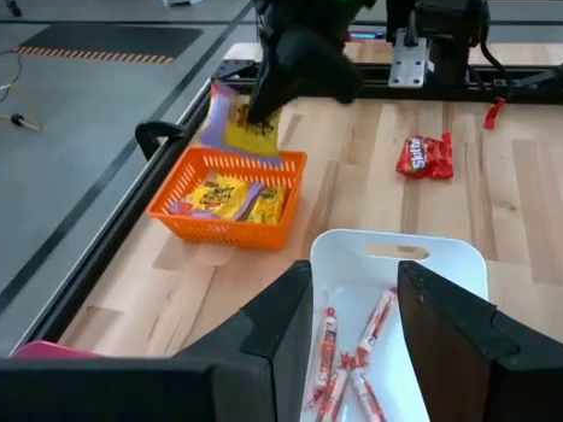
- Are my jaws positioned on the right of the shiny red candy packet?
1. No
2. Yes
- 1.
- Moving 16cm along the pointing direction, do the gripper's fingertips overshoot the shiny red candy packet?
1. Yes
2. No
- 2.
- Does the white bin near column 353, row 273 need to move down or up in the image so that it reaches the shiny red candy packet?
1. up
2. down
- 1.
